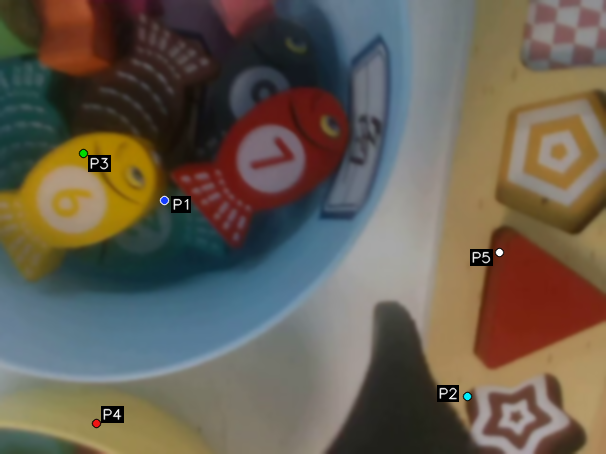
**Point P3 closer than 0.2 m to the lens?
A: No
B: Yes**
B

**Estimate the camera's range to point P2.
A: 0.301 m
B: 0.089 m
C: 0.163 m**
C

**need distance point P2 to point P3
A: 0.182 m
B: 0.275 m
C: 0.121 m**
C

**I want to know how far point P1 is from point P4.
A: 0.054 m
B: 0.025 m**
A

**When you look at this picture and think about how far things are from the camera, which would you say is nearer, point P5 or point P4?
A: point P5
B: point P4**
B

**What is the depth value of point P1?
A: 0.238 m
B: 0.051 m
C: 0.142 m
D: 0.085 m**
C

